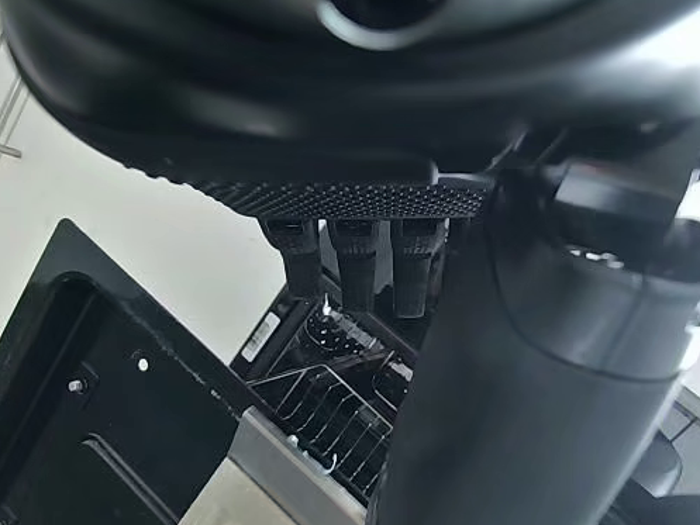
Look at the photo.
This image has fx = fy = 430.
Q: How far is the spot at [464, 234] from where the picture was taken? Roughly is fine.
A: 7cm from the camera.
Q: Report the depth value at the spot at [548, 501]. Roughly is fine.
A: 6cm, roughly.
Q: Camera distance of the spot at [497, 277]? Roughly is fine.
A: The depth is 6cm.
